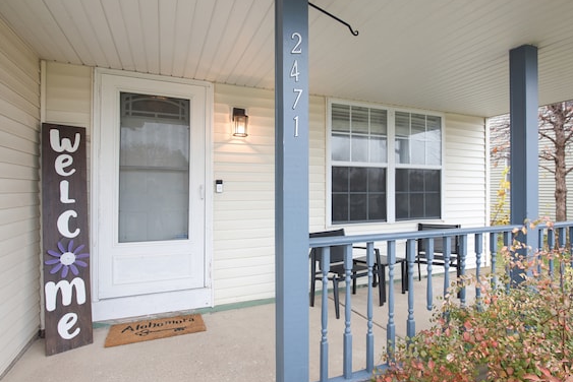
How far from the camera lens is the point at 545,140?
8815mm

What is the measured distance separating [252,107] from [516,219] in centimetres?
292

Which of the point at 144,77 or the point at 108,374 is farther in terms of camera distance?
the point at 144,77

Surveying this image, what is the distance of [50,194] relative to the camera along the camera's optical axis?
2821 mm

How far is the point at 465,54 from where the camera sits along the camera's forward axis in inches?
113

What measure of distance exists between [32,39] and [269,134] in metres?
2.25

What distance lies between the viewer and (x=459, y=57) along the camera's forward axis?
2942mm

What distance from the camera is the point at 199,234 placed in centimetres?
353

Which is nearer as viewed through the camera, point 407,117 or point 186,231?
point 186,231

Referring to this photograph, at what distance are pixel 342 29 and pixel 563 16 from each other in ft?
5.24

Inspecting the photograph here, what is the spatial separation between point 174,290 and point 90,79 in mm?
2251

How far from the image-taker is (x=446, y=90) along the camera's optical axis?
12.8ft

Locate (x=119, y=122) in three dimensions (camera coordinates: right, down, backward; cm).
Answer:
(-167, -69, -329)

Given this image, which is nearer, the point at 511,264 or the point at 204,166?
the point at 511,264

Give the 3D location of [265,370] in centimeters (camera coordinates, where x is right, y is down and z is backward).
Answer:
(-15, 130, -234)

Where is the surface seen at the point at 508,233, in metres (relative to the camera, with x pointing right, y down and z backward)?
(1.76, 0.33, -2.47)

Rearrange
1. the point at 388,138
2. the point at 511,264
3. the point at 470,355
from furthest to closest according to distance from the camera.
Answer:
the point at 388,138 > the point at 511,264 > the point at 470,355

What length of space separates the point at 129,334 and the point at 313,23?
10.0 ft

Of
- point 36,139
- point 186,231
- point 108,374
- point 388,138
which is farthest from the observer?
point 388,138

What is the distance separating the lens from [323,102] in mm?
4140

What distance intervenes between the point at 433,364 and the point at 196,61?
301 cm

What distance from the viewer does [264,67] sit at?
3.18m

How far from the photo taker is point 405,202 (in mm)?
4647
